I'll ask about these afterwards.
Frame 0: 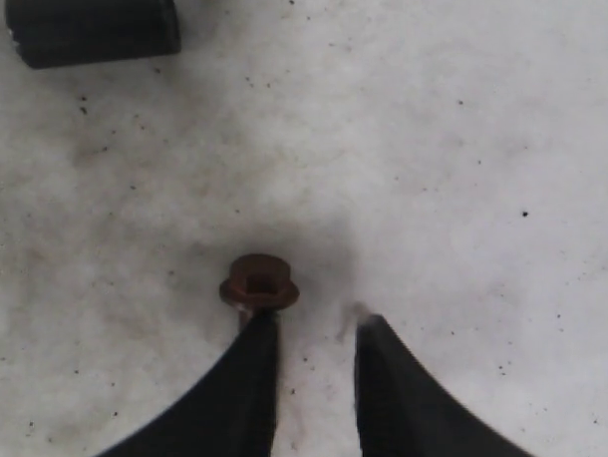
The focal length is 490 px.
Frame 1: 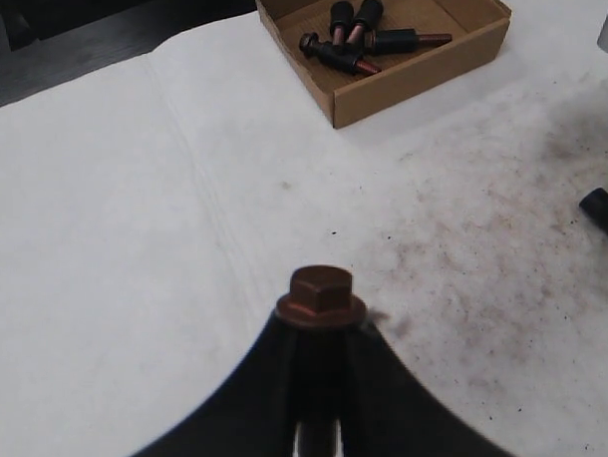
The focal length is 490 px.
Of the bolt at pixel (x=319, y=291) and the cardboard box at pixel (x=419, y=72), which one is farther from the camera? cardboard box
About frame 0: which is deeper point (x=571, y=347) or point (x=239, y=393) point (x=571, y=347)
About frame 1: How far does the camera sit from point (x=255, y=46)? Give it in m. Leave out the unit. 0.437
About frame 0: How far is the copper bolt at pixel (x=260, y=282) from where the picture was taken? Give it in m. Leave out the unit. 0.130
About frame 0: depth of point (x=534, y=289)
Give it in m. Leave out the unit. 0.147
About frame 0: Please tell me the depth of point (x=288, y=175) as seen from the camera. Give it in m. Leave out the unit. 0.132
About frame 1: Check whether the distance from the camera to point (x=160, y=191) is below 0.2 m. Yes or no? no
